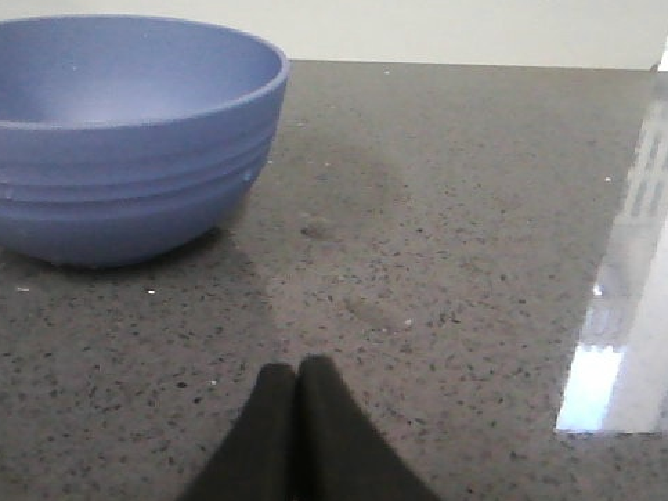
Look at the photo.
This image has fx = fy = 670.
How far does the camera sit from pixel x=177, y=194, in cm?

21.9 cm

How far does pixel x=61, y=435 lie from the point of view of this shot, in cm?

19.0 cm

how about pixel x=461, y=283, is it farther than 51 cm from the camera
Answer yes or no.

no

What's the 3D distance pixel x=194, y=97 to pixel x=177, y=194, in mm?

112 mm

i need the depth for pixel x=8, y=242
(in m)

0.226 m

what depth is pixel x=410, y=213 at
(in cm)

31.9 cm

